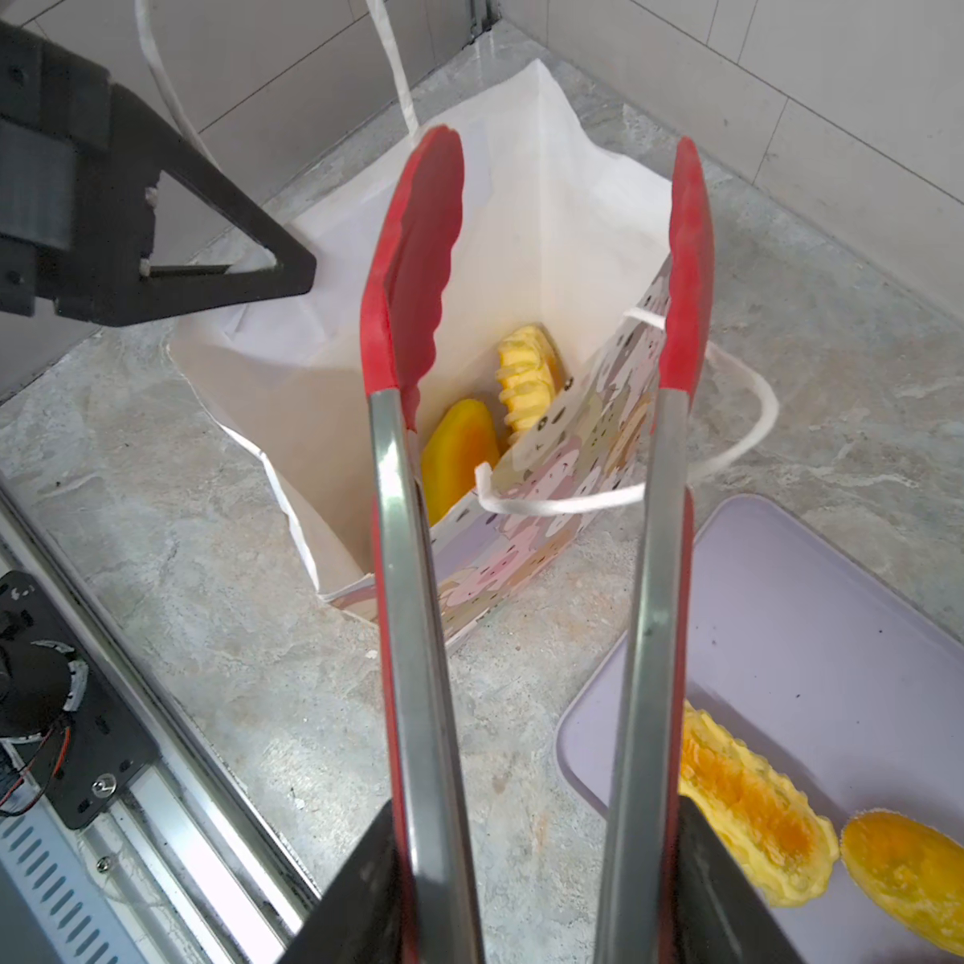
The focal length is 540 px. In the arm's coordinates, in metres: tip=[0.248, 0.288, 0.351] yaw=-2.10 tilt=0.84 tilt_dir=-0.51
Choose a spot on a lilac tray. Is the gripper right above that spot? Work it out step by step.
Lilac tray: pixel (845, 688)
Going straight down, the gripper lands at: (540, 767)
Offset right in the picture ≈ 0.236 m
Offset up in the picture ≈ 0.050 m
Picture right, in the arm's axes = (cos(yaw), sin(yaw)) = (cos(-2.10), sin(-2.10)) = (-0.505, -0.863)
Picture up, in the arm's axes = (-sin(yaw), cos(yaw)) = (0.863, -0.505)
Move = offset right · picture right + offset up · picture up = 0.236 · (-0.505, -0.863) + 0.050 · (0.863, -0.505) = (-0.076, -0.229) m
Goal = tip + move = (0.248, 0.288) + (-0.076, -0.229) = (0.172, 0.059) m
Distance to move = √((-0.076)² + (-0.229)²) = 0.241 m
Lined up (within 0.02 m)? 0.241 ≥ 0.02, so no
